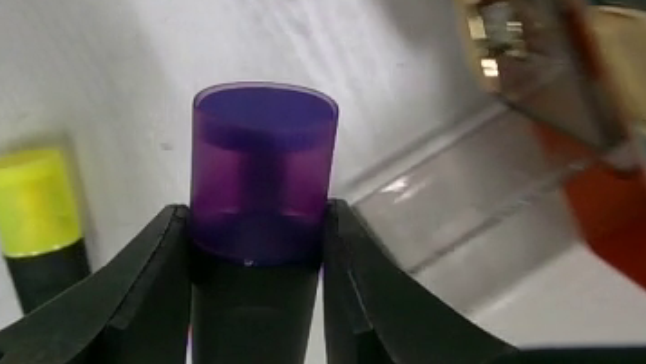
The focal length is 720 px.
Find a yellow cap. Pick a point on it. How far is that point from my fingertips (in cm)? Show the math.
Where the fingertips would meet: at (259, 219), depth ≈ 14.9 cm
Yellow cap: at (29, 183), depth ≈ 23.5 cm
Ahead = object depth - fingertip depth = 23.5 - 14.9 = 8.6 cm
Right of the fingertips ≈ -7.8 cm
Down from the fingertips ≈ 0.0 cm
Distance = √(ahead² + right² + down²) = √(8.6² + (-7.8)² + 0.0²) = 11.6 cm
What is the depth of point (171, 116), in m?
0.26
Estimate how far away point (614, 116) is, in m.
0.20
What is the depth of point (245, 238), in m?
0.13
